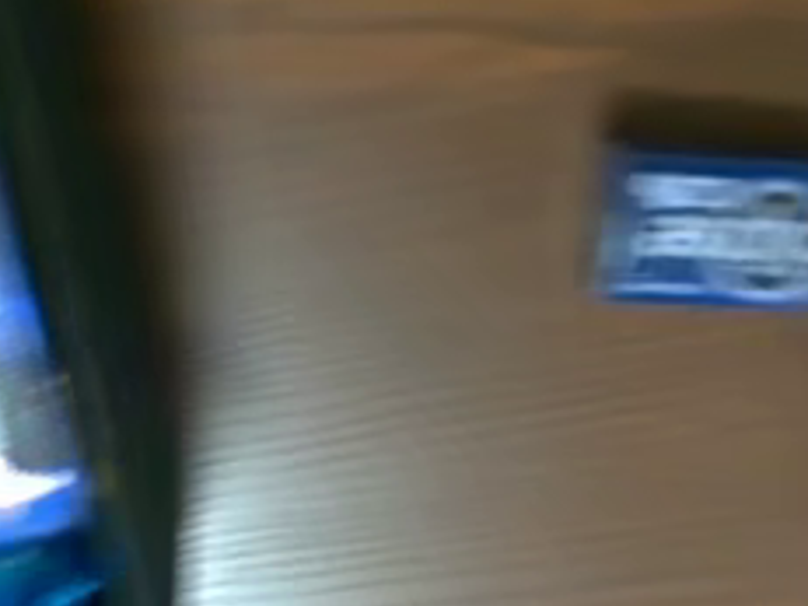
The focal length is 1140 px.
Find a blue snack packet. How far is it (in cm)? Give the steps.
Pixel: (732, 229)
Endpoints: (754, 306), (765, 163)
Size in the image = √((765 - 754)² + (306 - 163)²) = 143 px
Real size ≈ 3.6 cm
Distance from the camera = focal length × real size / size in the image = 1140 × 3.6 / 143 = 28.7 cm
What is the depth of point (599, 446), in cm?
31.6
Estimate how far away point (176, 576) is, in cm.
25.9
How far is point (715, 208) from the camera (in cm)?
27.8
